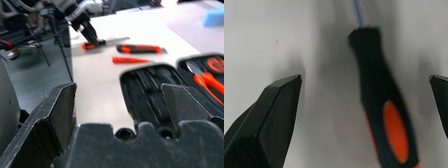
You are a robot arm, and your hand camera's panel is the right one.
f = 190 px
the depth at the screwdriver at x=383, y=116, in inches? Maybe 3.8 in.
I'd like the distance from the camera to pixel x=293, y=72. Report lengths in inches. About 4.7 in from the camera.
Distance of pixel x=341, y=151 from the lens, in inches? 4.5 in, roughly.
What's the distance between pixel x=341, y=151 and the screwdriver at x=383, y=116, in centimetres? It comes to 3.5 cm.
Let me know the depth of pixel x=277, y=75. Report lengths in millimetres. Roughly 119 mm.
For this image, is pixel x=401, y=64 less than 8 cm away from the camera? Nope.
